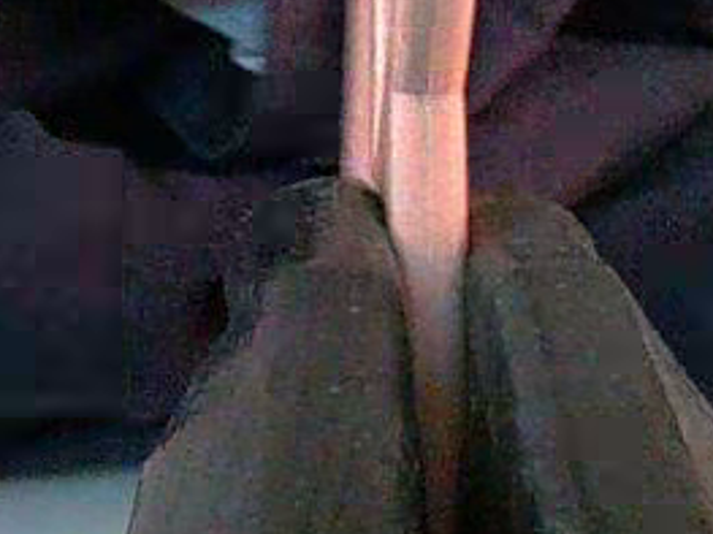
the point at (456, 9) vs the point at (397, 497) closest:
The point at (397, 497)
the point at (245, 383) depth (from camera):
7 centimetres
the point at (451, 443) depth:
8 centimetres
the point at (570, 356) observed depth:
7 centimetres
